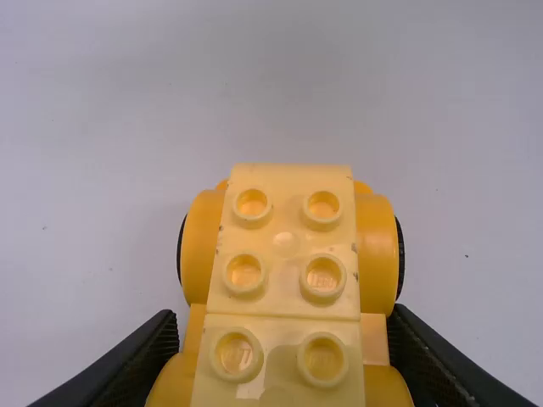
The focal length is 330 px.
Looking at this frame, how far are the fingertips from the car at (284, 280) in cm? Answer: ~3.1 centimeters
